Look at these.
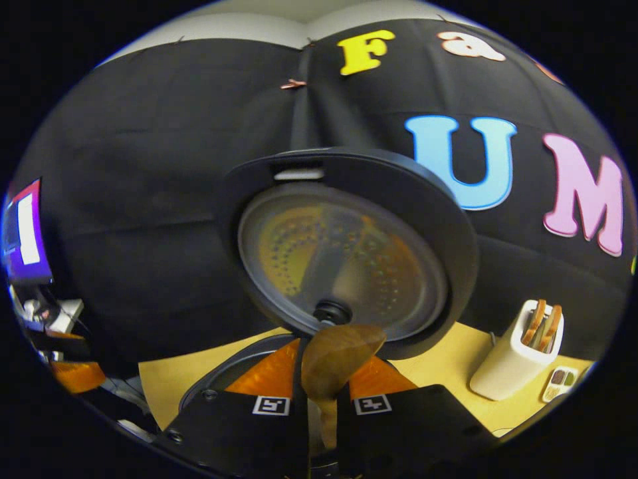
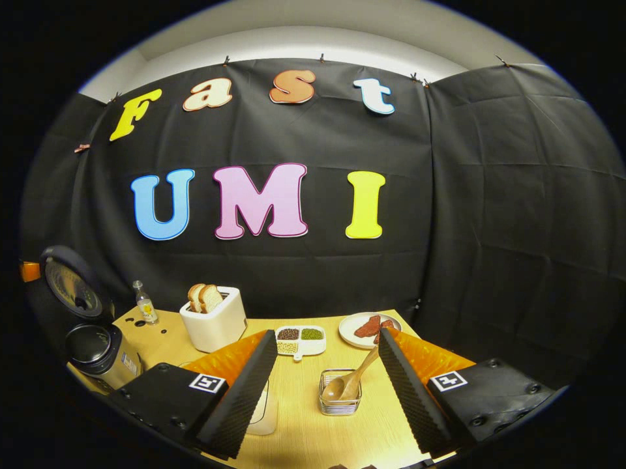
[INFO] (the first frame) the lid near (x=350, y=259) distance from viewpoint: 16.6 centimeters
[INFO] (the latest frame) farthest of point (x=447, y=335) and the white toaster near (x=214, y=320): point (x=447, y=335)
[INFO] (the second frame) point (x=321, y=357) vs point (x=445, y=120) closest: point (x=321, y=357)
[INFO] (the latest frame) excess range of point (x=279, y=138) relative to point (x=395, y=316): 10.1 centimeters
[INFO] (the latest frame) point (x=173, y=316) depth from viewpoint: 65.8 centimeters
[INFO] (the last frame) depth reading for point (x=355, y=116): 82.8 centimeters
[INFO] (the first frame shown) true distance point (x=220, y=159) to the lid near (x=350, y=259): 92.9 centimeters
